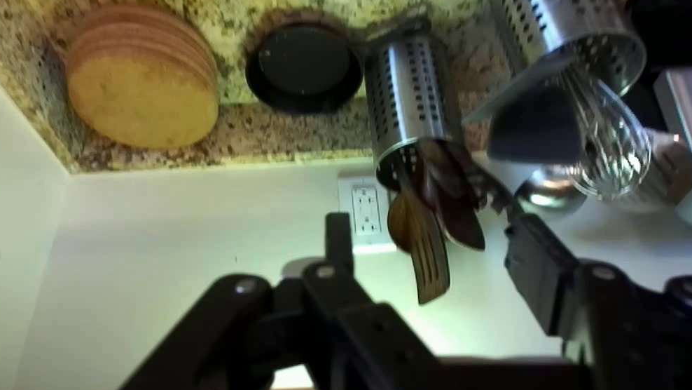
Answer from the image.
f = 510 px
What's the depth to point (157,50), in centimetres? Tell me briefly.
In camera coordinates, point (157,50) has a depth of 59.5 centimetres.

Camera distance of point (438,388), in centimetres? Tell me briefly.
Relative to the camera, point (438,388) sits at a depth of 7.8 centimetres.

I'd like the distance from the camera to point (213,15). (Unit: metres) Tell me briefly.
The distance from the camera to point (213,15) is 0.643 metres.

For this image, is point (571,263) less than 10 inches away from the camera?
Yes.

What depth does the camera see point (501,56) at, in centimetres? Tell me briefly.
In this image, the depth of point (501,56) is roughly 72.7 centimetres.

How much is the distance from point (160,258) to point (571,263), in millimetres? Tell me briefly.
The 3D distance between point (160,258) and point (571,263) comes to 613 millimetres.

